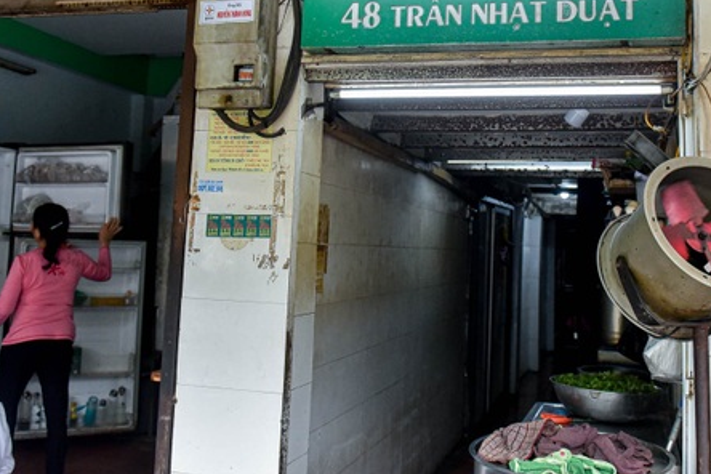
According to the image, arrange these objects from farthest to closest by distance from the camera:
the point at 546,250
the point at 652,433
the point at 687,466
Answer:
the point at 546,250, the point at 652,433, the point at 687,466

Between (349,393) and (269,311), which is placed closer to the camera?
(269,311)

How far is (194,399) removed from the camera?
308 cm

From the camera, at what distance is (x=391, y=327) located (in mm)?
4938

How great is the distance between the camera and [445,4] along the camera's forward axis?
2.87m

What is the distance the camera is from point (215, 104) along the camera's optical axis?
9.71 feet

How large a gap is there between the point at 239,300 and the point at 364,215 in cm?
137

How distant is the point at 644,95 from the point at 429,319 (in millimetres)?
3062

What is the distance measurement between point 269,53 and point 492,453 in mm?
1823

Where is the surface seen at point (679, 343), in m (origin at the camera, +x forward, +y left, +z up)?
(2.91, -1.26, -0.41)

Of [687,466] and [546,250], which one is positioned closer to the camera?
[687,466]

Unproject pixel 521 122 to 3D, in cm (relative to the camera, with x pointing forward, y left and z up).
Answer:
(417, -95, 66)

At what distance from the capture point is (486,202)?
815 cm

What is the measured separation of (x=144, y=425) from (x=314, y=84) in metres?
4.09

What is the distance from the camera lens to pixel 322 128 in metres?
3.35

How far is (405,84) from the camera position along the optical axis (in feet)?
10.4

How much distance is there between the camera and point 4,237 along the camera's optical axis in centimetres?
563

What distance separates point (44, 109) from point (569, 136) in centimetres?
489

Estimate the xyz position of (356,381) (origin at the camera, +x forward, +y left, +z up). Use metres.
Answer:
(4.21, 0.00, -0.84)

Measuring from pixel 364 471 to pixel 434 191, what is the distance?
8.28 ft

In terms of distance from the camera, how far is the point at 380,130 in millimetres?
4435

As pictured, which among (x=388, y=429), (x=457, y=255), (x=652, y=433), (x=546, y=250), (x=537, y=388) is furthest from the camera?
(x=546, y=250)
